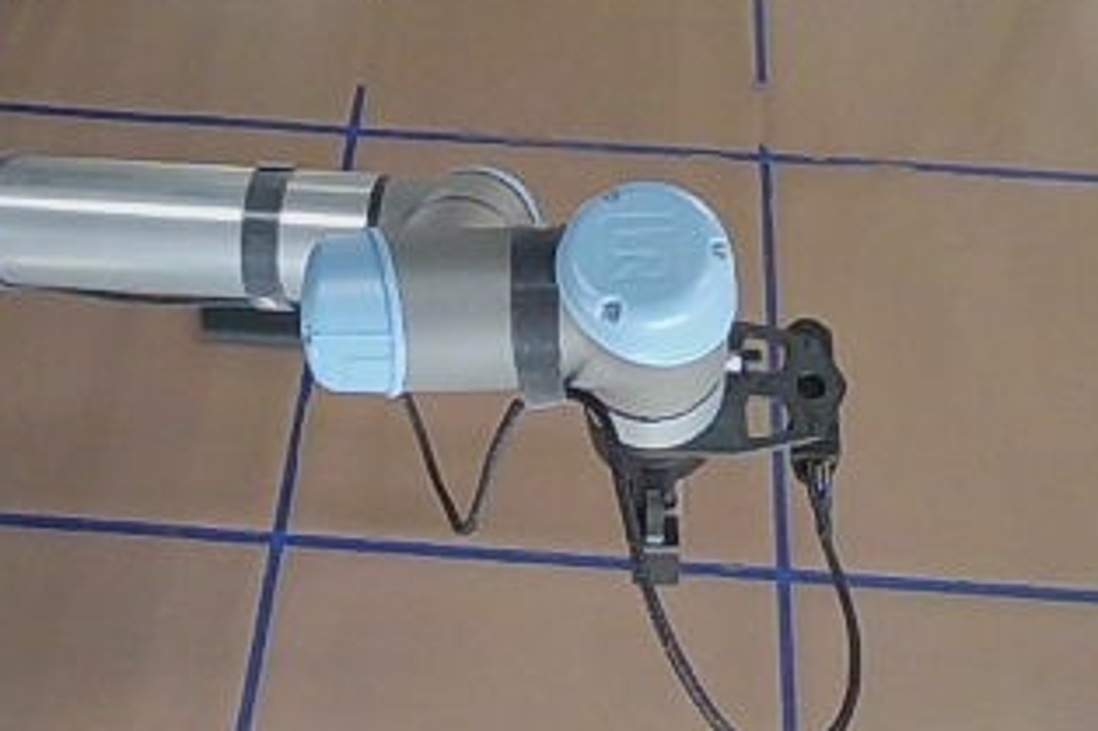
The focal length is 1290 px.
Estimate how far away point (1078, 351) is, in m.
1.119
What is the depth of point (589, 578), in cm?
100.4
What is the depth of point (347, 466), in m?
1.061
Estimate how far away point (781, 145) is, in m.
1.252
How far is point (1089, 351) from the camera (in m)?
1.119
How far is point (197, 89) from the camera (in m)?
1.288
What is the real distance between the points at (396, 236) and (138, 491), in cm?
56.7
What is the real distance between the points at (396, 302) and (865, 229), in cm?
72.9
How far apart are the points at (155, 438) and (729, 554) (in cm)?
47.8
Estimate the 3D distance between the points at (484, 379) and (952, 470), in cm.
62.4
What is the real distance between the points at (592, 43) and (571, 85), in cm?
5.8
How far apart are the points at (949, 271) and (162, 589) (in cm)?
72.5
